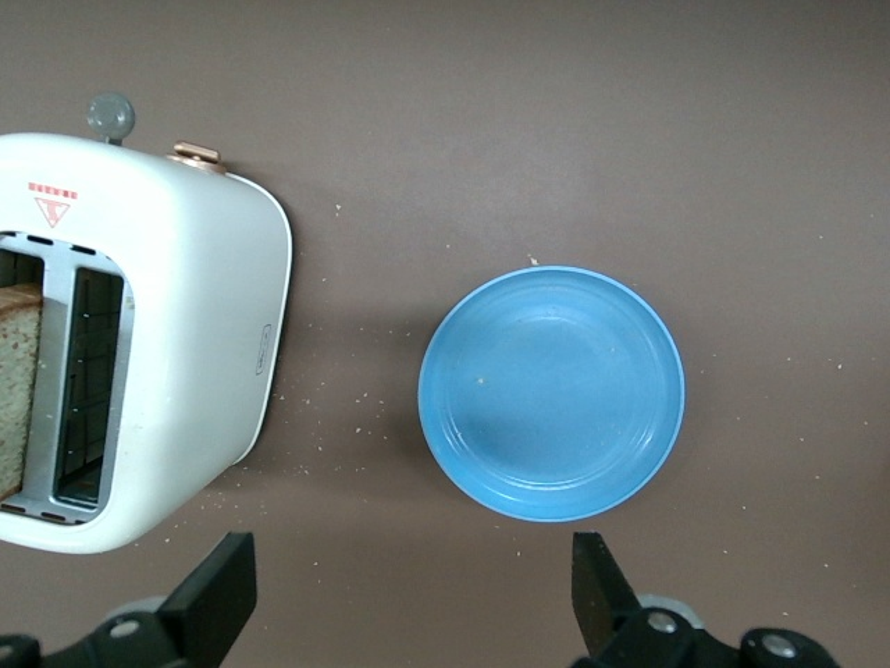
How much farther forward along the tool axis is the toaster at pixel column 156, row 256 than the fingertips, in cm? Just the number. 10.9
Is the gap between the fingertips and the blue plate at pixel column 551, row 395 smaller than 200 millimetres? No.
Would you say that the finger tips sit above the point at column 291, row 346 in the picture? No.
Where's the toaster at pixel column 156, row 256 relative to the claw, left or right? left
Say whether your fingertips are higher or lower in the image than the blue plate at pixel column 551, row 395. Lower.
